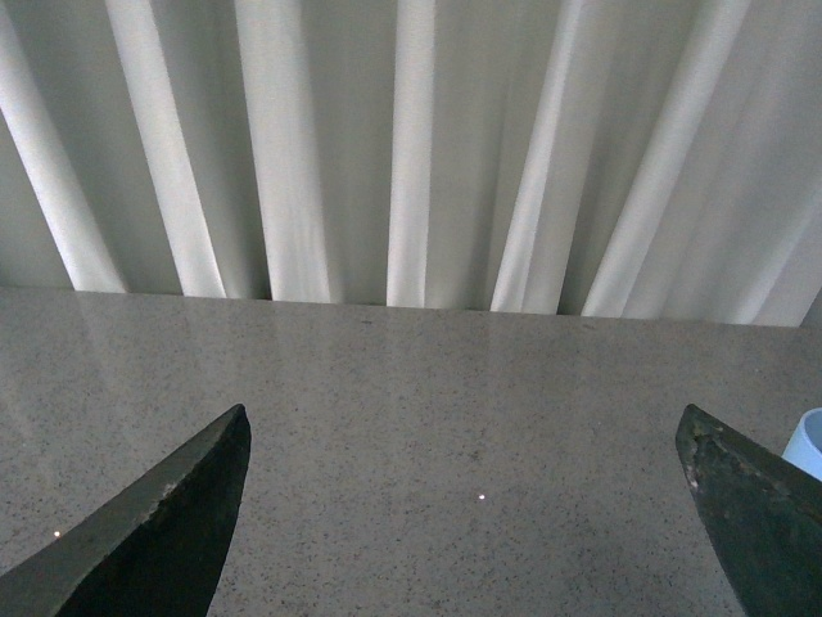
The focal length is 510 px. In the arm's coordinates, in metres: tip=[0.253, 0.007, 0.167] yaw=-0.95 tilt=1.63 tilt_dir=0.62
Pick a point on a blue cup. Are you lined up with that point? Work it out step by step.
Blue cup: pixel (807, 447)
Spot straight below the gripper: below the picture
Gap right in the picture ≈ 0.257 m
Gap up in the picture ≈ 0.177 m
Picture right, in the arm's axes = (cos(yaw), sin(yaw)) = (cos(-0.95), sin(-0.95)) = (0.582, -0.813)
Picture up, in the arm's axes = (-sin(yaw), cos(yaw)) = (0.813, 0.582)
Move = gap right × picture right + gap up × picture up = 0.257 × (0.582, -0.813) + 0.177 × (0.813, 0.582) = (0.293, -0.106) m
New position = tip + move = (0.253, 0.007) + (0.293, -0.106) = (0.546, -0.099) m
Length of the move = √(0.293² + (-0.106)²) = 0.312 m
Lined up (within 0.02 m)? 0.312 ≥ 0.02, so no
